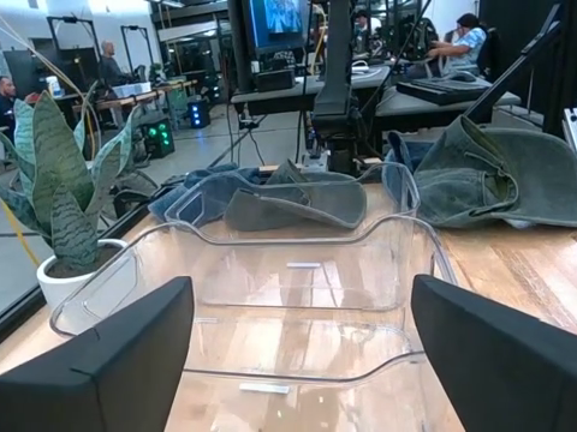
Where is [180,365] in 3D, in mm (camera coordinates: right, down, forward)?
(-27, 37, 93)

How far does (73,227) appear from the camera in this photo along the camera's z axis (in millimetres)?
350

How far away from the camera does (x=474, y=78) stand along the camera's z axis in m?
1.413

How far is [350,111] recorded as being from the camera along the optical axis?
27.85 inches

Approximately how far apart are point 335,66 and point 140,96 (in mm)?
4571

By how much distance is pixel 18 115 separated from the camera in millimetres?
395

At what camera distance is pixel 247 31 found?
1054 millimetres

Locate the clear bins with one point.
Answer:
[295,299]

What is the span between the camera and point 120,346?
0.212ft

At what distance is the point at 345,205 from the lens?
62.1 cm

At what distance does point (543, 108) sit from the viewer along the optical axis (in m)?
0.713

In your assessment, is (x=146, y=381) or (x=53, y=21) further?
(x=53, y=21)

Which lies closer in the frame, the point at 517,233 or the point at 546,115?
the point at 517,233

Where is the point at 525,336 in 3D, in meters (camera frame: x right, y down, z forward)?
(0.041, 0.021, 0.070)

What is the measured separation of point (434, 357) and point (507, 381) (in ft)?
0.082

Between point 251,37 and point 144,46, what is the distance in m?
4.282

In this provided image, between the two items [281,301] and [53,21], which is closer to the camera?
[281,301]

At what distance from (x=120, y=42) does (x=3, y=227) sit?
2.635m
